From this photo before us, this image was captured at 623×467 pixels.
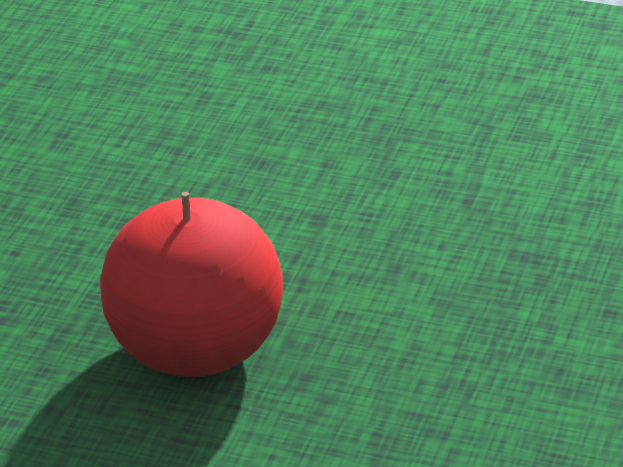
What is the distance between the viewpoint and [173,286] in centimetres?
75.4

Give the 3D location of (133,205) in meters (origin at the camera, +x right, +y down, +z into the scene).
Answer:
(-0.067, -0.010, 0.872)

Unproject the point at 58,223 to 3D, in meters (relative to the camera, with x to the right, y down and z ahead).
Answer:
(-0.094, -0.004, 0.864)

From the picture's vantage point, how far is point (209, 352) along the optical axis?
30.02 inches

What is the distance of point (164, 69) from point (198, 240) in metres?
0.204

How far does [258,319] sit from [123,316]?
45 mm

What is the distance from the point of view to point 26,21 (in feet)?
3.227

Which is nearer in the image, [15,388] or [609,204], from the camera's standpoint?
[15,388]

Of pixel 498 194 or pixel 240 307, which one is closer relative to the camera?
pixel 240 307

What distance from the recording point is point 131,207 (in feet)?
2.859

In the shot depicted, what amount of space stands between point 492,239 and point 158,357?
149mm

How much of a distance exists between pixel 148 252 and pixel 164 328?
1.00 inches

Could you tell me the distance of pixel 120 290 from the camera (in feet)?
2.503

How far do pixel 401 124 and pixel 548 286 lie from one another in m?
0.118

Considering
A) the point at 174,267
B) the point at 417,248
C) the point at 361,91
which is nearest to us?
the point at 174,267

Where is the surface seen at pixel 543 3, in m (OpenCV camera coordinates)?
(0.099, -0.098, 0.985)

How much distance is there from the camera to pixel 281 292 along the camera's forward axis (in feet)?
2.565

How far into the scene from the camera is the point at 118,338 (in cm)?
77.5

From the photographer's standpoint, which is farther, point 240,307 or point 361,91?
point 361,91

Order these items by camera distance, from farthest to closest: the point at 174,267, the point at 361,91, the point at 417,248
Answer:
the point at 361,91 → the point at 417,248 → the point at 174,267

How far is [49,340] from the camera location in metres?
0.808

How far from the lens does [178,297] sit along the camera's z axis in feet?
2.472

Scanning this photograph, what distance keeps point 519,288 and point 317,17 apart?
0.204 metres
